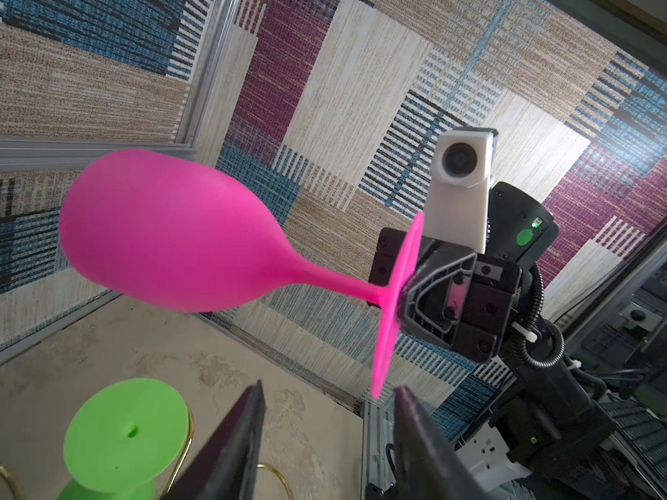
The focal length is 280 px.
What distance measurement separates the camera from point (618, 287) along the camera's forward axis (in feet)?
2.04

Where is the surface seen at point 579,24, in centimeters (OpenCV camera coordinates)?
(44.2, -37.9, 50.0)

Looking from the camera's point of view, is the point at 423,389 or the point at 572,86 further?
the point at 423,389

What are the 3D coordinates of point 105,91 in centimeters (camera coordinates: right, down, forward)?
(-37.6, -24.5, 44.6)

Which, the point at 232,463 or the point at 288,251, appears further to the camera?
the point at 288,251

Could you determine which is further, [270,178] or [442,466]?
[270,178]

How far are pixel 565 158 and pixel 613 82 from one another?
13.6cm

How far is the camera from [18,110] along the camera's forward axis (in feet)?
1.16

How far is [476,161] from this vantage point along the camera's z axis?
185mm

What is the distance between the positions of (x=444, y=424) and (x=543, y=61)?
0.87 metres

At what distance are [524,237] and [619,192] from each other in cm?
53.8

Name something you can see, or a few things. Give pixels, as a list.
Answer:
- pink wine glass (169,229)

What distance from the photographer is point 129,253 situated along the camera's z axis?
0.13m

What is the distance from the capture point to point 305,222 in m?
0.70

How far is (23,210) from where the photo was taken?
1.406 feet

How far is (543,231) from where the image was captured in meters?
0.26

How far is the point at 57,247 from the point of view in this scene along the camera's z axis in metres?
0.52

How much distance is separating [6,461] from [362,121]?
0.79 meters
